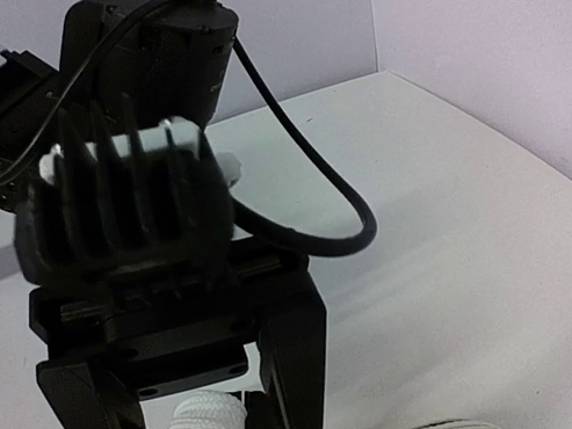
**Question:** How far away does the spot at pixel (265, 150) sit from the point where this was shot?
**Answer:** approximately 52 cm

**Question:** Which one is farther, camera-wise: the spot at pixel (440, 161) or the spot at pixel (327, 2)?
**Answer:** the spot at pixel (327, 2)

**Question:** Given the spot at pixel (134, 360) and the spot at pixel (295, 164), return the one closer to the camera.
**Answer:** the spot at pixel (134, 360)

